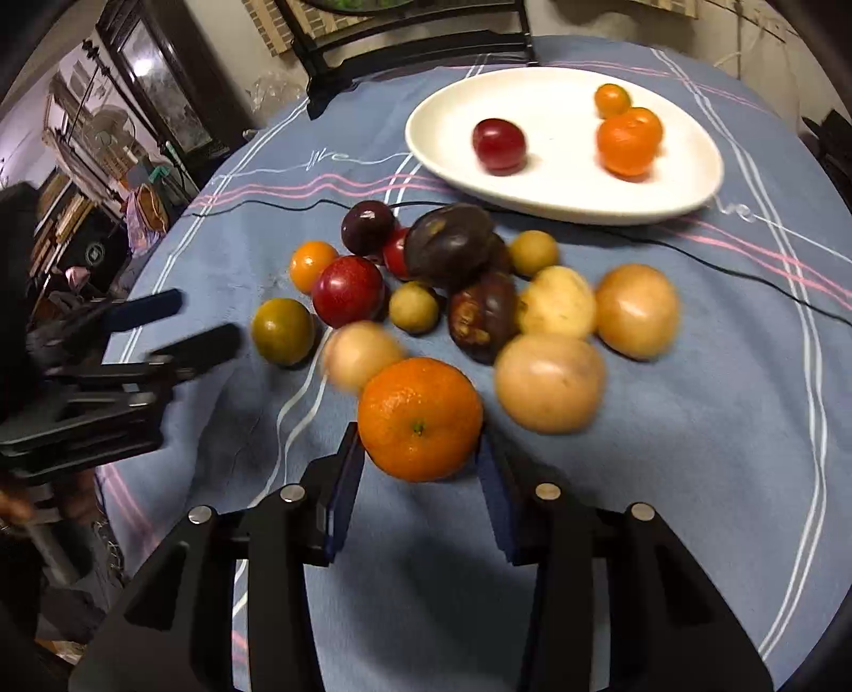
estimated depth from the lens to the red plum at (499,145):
18.1cm
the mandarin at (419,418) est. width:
4.3cm
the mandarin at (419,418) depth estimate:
9.9cm
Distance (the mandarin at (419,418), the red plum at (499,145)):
18.2cm
